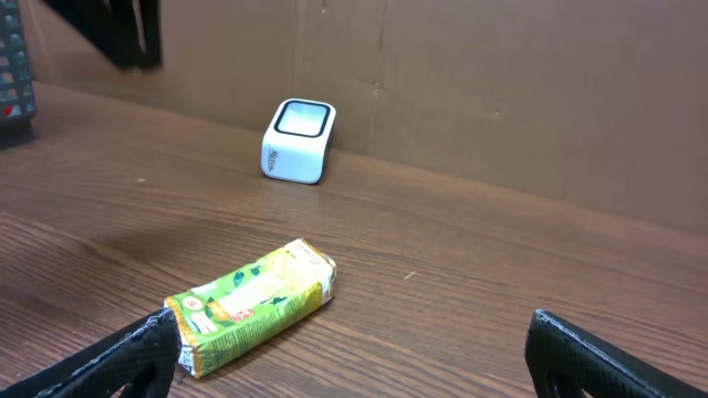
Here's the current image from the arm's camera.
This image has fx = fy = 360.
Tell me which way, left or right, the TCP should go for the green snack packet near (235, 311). left
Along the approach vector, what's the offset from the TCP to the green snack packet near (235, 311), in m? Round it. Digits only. 0.14
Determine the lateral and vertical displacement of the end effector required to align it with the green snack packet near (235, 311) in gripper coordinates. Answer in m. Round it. left: 0.09, down: 0.12
